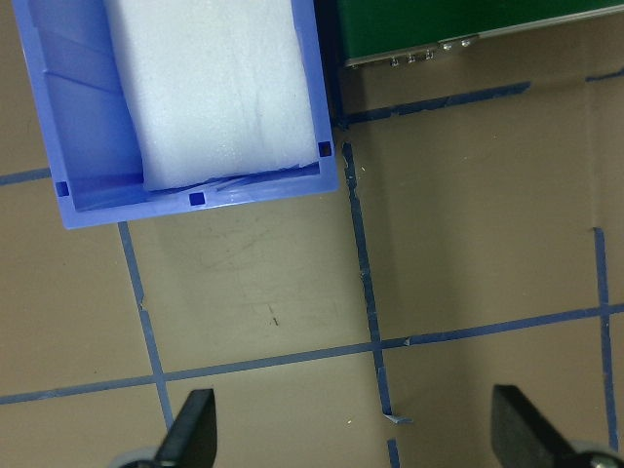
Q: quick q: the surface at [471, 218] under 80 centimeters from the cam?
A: Yes
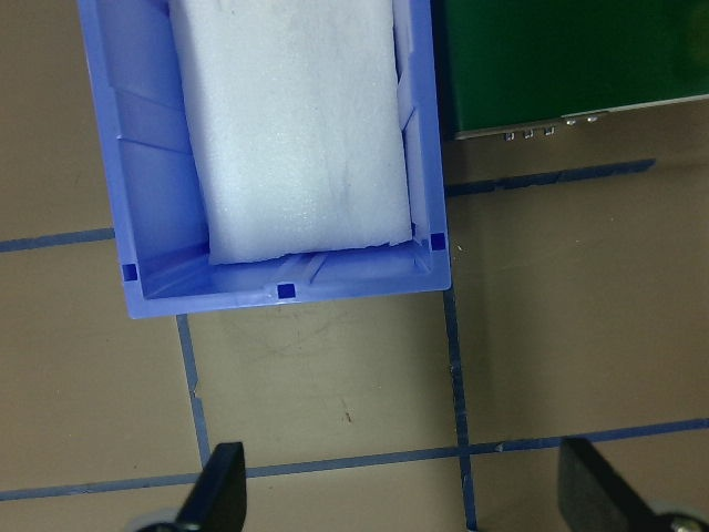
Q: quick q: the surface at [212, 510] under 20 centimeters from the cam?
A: Yes
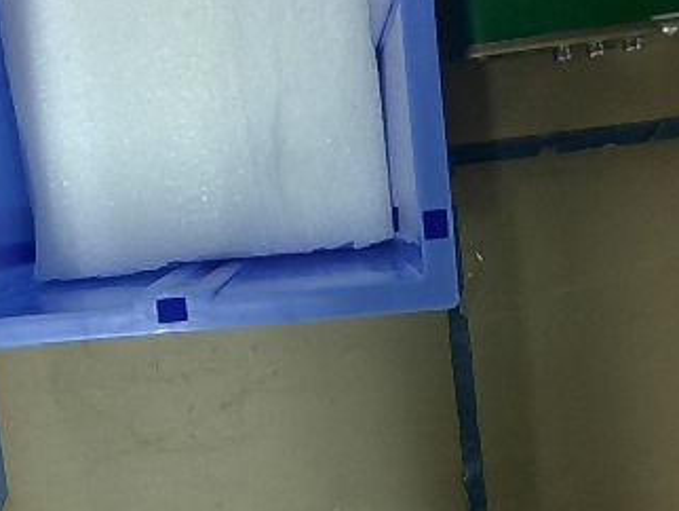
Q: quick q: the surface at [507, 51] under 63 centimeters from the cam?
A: Yes
